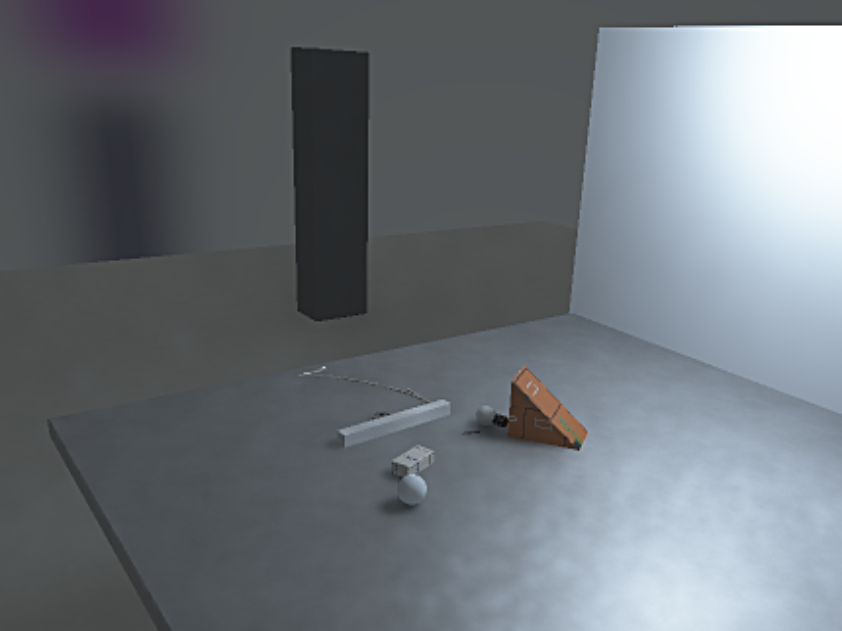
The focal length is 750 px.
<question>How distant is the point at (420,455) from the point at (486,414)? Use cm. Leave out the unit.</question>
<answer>15.8</answer>
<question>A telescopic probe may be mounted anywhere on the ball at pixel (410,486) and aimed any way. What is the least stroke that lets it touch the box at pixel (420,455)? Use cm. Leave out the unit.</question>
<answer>3.6</answer>
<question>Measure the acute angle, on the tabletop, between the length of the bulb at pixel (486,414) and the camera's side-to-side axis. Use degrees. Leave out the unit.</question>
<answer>40</answer>
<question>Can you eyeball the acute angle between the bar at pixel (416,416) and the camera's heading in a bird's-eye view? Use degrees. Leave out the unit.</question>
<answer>52</answer>
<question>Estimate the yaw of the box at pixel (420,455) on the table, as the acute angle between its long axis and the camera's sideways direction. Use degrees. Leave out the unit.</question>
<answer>53</answer>
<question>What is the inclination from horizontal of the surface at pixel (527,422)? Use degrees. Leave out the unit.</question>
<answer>90</answer>
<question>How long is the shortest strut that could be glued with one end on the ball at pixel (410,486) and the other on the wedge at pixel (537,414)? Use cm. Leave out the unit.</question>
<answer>21.1</answer>
